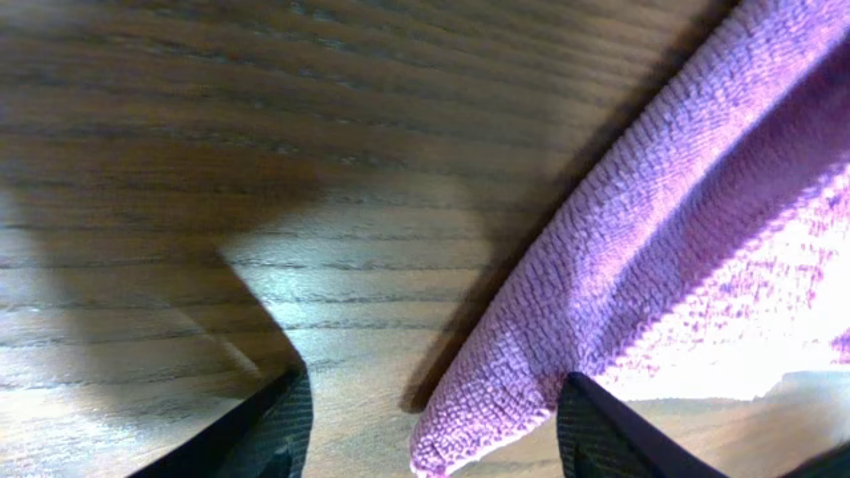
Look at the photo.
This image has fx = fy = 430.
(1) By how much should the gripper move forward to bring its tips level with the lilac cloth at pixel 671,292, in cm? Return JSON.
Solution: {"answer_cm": 2.2}
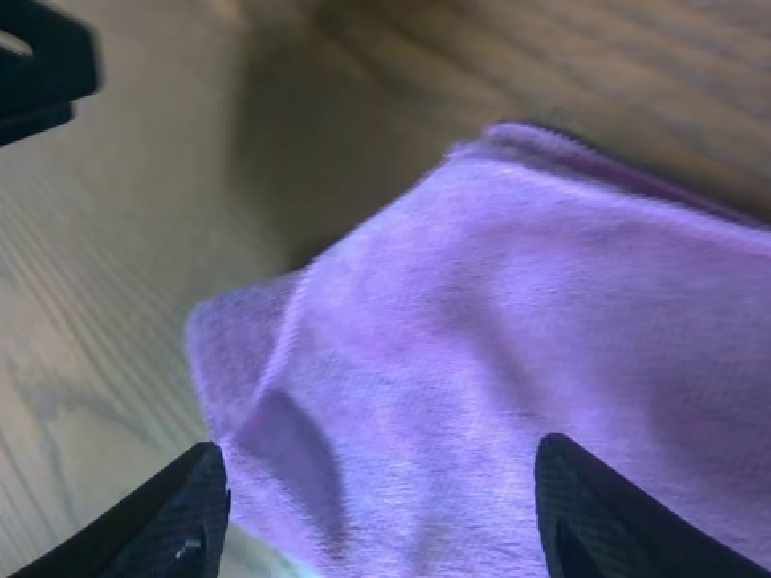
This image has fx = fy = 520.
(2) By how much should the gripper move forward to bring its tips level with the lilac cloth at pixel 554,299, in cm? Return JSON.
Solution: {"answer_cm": 7.5}
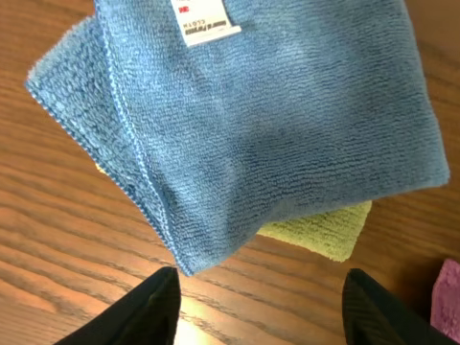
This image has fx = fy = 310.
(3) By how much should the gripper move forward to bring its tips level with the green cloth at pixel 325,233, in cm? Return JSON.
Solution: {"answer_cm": 6.6}
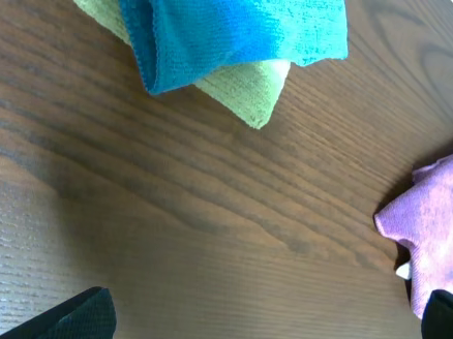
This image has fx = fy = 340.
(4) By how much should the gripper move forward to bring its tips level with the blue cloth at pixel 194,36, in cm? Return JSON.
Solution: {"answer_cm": 10.4}
